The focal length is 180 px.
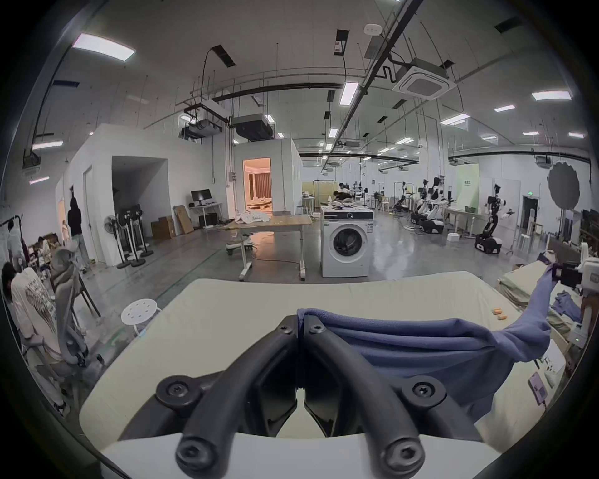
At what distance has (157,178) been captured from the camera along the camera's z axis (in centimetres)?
394.0

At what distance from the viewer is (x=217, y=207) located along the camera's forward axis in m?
6.049

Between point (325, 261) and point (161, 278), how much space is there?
239.0 centimetres

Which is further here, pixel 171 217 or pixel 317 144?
pixel 317 144

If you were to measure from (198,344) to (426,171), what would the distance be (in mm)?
7697

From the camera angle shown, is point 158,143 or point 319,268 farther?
point 158,143

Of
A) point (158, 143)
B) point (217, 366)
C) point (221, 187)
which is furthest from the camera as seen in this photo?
point (221, 187)

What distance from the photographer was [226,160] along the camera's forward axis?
575.8cm

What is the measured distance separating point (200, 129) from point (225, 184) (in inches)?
85.94

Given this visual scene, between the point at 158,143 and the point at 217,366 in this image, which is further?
the point at 158,143

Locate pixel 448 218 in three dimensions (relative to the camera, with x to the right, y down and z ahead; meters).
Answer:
(5.568, -0.819, 5.086)

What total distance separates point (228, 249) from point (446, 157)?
8.054m

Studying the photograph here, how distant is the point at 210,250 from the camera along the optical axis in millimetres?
3298

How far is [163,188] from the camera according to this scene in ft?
13.238

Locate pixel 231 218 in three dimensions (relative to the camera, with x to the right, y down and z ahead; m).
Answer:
(-2.605, -0.835, 6.421)

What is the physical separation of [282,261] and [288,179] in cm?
457.4

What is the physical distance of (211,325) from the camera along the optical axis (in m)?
0.644

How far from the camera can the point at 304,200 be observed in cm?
668.2

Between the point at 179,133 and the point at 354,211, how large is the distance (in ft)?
20.550

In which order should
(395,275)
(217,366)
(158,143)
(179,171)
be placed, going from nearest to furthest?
(217,366), (395,275), (158,143), (179,171)

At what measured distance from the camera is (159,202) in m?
4.151

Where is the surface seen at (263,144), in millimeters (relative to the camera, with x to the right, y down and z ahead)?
(-1399, -3695, 6101)

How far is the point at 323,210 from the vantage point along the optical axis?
6.511 feet
